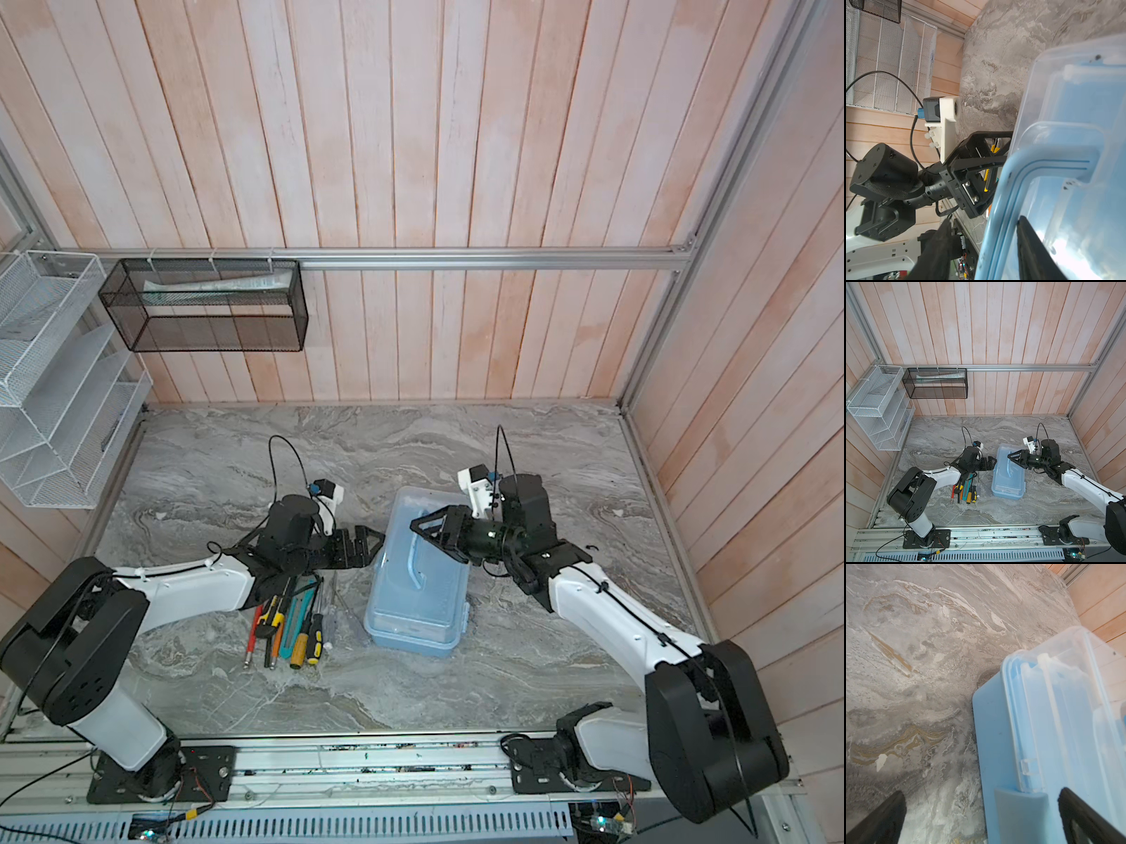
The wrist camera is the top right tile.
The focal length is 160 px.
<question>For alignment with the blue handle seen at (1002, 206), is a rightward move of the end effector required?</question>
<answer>Yes</answer>
